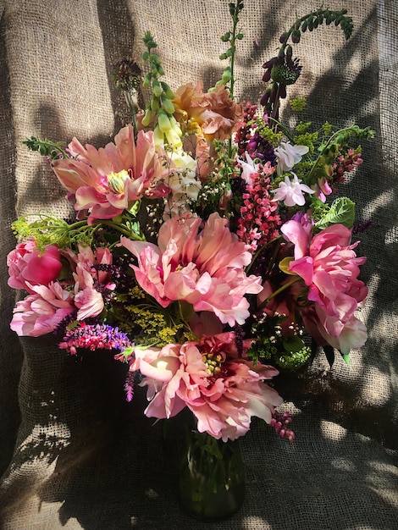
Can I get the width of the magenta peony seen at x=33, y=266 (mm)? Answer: About 67 mm
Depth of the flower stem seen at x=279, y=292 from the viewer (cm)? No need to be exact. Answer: About 94 cm
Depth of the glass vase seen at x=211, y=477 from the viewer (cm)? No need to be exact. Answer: About 105 cm
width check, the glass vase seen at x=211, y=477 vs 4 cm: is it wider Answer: Yep
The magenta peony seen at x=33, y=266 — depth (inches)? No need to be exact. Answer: About 36 in
